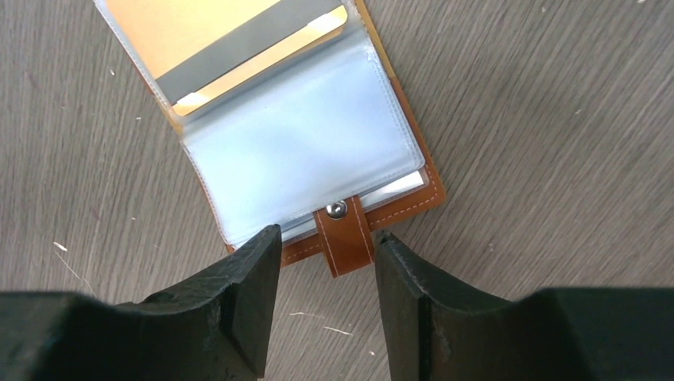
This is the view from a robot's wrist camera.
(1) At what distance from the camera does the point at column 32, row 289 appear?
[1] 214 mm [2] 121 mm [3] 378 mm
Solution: [1] 214 mm
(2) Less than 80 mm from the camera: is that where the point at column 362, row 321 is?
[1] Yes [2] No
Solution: [2] No
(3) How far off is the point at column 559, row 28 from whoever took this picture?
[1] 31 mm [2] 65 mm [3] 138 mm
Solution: [3] 138 mm
